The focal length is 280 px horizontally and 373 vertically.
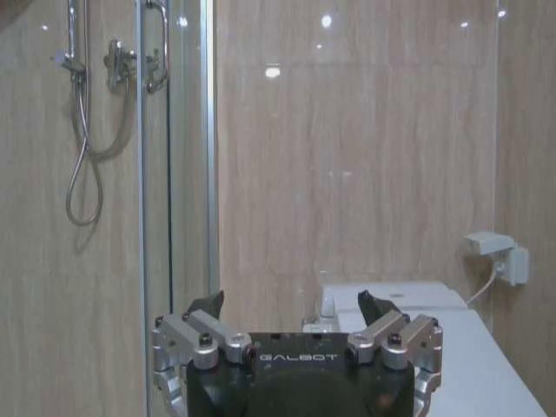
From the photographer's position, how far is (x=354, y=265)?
921 mm

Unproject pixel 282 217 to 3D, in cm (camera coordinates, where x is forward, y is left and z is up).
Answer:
(92.1, -0.7, -0.2)

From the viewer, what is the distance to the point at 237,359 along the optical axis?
117mm

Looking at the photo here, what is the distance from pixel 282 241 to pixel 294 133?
0.267 m

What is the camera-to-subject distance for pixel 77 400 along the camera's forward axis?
924 mm

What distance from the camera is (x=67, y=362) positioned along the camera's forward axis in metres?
0.924

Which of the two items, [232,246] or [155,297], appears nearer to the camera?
[155,297]

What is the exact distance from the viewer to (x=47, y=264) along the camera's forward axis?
90.6 cm

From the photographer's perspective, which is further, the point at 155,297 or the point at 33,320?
the point at 33,320

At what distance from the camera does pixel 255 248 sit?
922 mm

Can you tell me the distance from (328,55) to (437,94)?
0.362 meters

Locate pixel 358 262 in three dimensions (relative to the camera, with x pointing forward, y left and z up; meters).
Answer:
(0.921, -0.254, -0.113)

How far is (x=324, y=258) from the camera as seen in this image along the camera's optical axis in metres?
0.922

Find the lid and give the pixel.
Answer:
[486,365]

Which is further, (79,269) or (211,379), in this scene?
(79,269)

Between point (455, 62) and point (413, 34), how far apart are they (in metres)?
0.150

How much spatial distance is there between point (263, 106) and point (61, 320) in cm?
84.0

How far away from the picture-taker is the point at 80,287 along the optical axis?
0.911 meters
